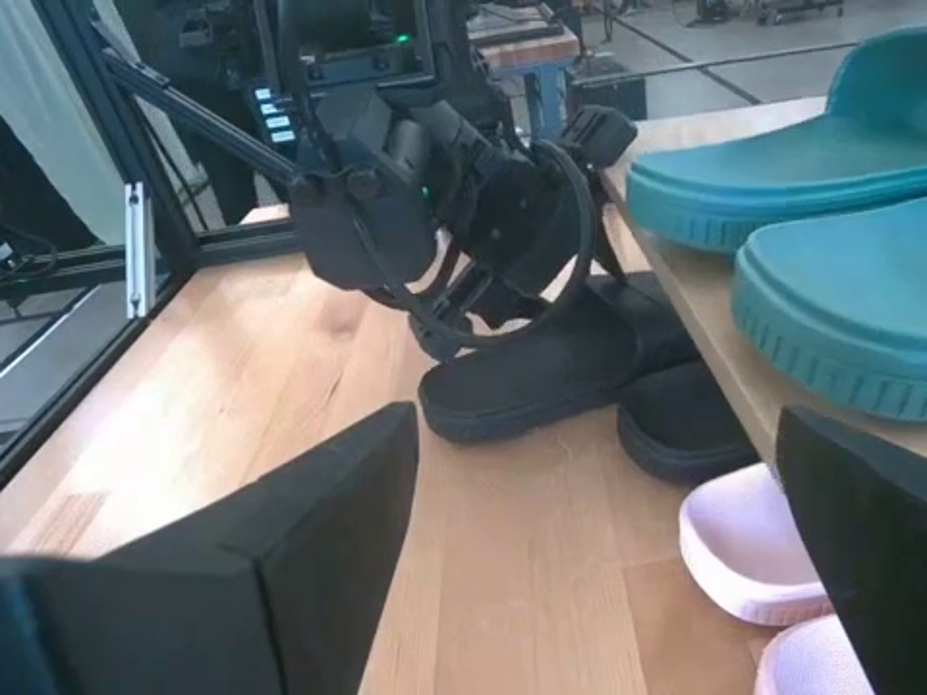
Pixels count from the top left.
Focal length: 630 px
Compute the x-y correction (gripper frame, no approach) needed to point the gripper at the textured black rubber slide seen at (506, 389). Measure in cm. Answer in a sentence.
Go 2.9 centimetres to the left and 11.2 centimetres down.
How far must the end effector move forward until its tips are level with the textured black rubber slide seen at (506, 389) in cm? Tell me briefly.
Estimated 27.7 centimetres.
